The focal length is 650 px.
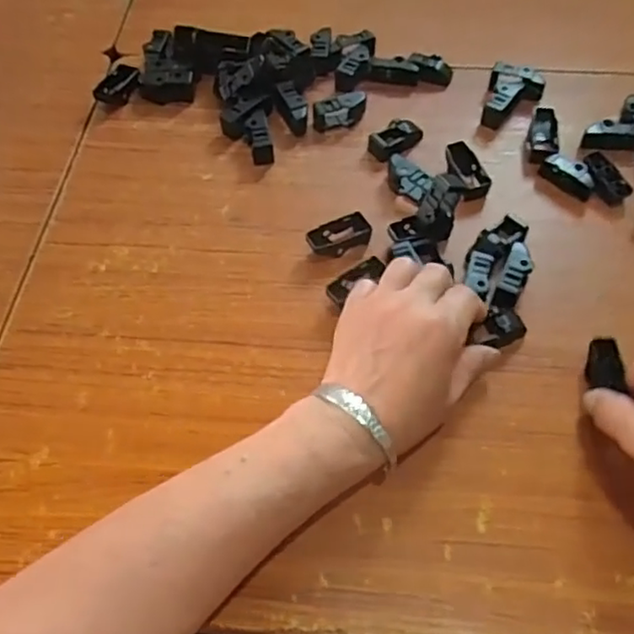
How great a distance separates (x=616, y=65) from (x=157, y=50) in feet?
1.42

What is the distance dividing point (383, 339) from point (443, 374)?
4.0 cm

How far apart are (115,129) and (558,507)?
47.0cm

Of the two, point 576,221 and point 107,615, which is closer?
point 107,615

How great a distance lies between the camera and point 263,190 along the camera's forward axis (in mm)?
538

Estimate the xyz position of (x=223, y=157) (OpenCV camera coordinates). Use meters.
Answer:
(-0.081, -0.139, 0.561)

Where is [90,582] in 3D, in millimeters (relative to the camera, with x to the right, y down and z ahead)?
(-98, 116, 281)

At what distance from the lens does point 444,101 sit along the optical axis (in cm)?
59.1

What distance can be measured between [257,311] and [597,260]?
0.862ft

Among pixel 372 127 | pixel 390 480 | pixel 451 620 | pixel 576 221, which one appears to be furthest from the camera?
pixel 372 127

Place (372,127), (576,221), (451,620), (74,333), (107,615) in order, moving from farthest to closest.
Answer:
(372,127) → (576,221) → (74,333) → (451,620) → (107,615)

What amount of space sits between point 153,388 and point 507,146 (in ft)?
1.18

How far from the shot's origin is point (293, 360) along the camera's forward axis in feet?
1.48

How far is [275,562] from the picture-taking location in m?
0.38

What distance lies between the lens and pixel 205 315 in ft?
1.54

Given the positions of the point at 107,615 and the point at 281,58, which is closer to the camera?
the point at 107,615

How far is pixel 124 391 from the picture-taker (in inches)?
17.29

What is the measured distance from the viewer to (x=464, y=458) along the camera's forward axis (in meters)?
0.41

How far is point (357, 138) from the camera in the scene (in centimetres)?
57.2

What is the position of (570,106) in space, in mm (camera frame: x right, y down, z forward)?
(226, -187, 576)

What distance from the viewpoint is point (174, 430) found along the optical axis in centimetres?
42.2

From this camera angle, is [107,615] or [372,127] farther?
[372,127]

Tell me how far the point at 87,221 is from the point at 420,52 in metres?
0.35
